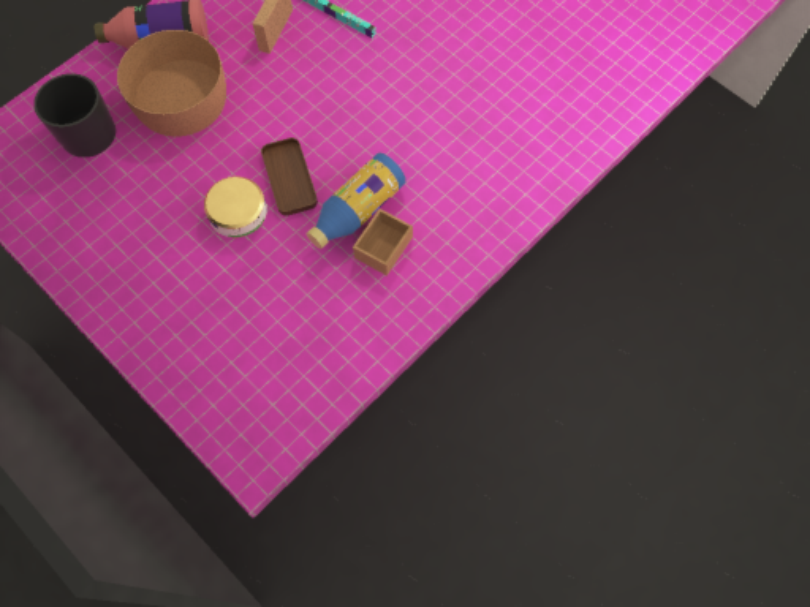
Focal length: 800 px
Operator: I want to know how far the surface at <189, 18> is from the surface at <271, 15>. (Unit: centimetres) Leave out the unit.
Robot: 12.5
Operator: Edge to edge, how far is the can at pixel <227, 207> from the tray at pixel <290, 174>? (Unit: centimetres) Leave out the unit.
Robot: 1.4
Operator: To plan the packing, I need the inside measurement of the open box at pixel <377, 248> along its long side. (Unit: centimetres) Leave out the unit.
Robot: 6.4
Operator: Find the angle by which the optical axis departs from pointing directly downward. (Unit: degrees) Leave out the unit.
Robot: 22
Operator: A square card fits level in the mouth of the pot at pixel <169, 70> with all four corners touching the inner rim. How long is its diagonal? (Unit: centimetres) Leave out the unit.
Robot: 15.0
